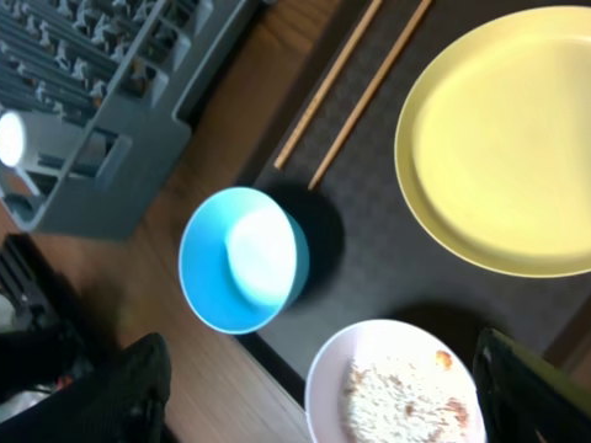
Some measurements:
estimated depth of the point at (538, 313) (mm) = 262
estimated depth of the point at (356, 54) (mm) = 351
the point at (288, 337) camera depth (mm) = 352
